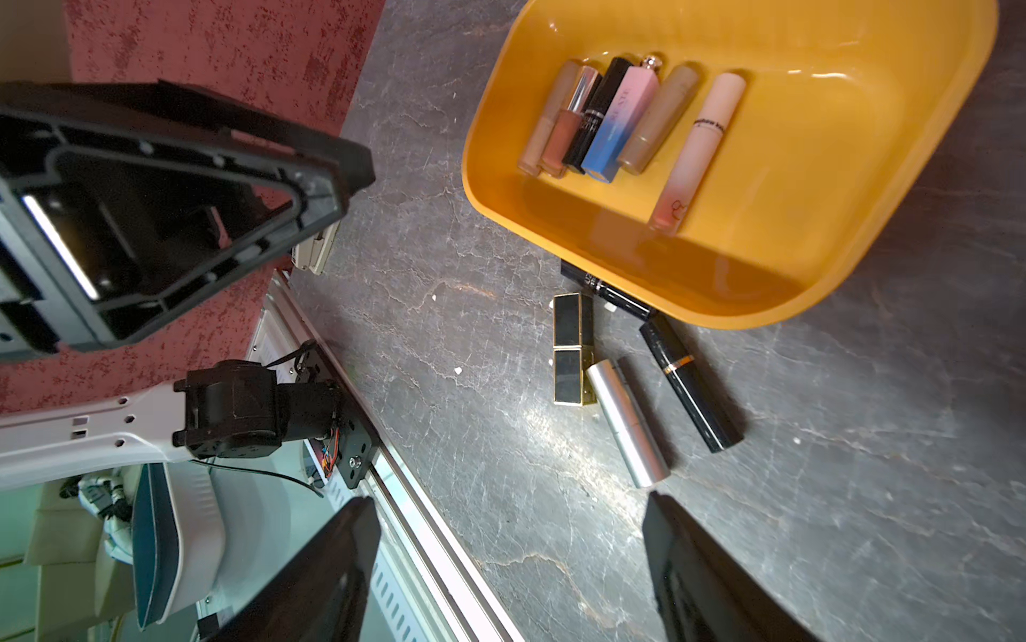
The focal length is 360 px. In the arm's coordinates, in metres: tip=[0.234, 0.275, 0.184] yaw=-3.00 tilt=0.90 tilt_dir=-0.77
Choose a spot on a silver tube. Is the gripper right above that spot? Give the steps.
Silver tube: at (643, 458)
Going straight down, the gripper lands at: (673, 446)
Gap right in the image ≈ -0.012 m
Gap up in the image ≈ -0.005 m
Image right, in the arm's axes = (cos(yaw), sin(yaw)) = (cos(-3.00), sin(-3.00)) = (-0.990, -0.141)
Image up, in the arm's axes = (-sin(yaw), cos(yaw)) = (0.141, -0.990)
Move = gap right × image right + gap up × image up = -0.012 × (-0.990, -0.141) + (-0.005) × (0.141, -0.990) = (0.011, 0.007) m
Target = tip + move = (0.234, 0.275) + (0.011, 0.007) = (0.245, 0.282) m
Length of the move = √(0.011² + 0.007²) = 0.013 m
Lined up (within 0.02 m)? 0.013 < 0.02, so yes
